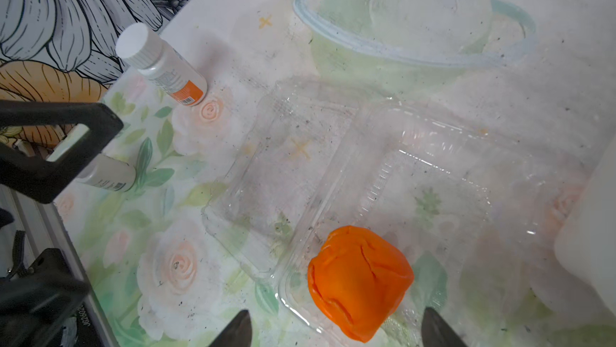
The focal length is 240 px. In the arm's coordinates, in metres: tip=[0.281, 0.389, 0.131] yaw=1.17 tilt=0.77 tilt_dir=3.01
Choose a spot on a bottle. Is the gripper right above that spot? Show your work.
Bottle: at (143, 49)
Going straight down, the gripper lands at: (358, 296)
Gap right in the picture: about -0.204 m
Gap up in the picture: about 0.198 m
Picture right, in the arm's axes = (cos(yaw), sin(yaw)) = (cos(1.17), sin(1.17)) = (0.390, 0.921)
Picture up, in the arm's axes = (-sin(yaw), cos(yaw)) = (-0.921, 0.390)
Move = gap right * picture right + gap up * picture up = -0.204 * (0.390, 0.921) + 0.198 * (-0.921, 0.390) = (-0.262, -0.111) m
New position = tip + move = (0.281, 0.389) + (-0.262, -0.111) = (0.019, 0.278) m
Length of the move = sqrt((-0.262)^2 + (-0.111)^2) = 0.285 m
Lined up (within 0.02 m)? 0.285 >= 0.02, so no
